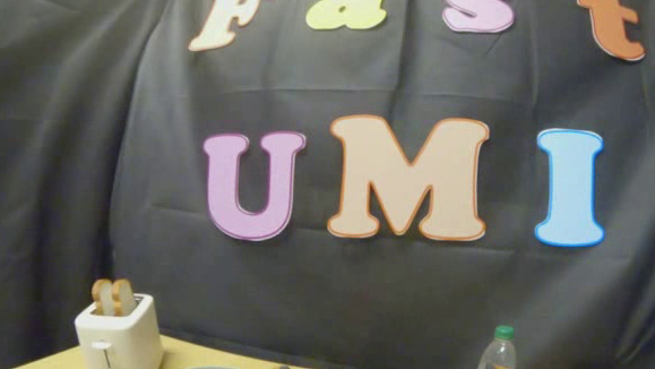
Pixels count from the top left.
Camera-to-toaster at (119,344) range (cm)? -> 52.7 cm
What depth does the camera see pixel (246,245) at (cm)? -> 85.0 cm
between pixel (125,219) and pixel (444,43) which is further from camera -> pixel (125,219)
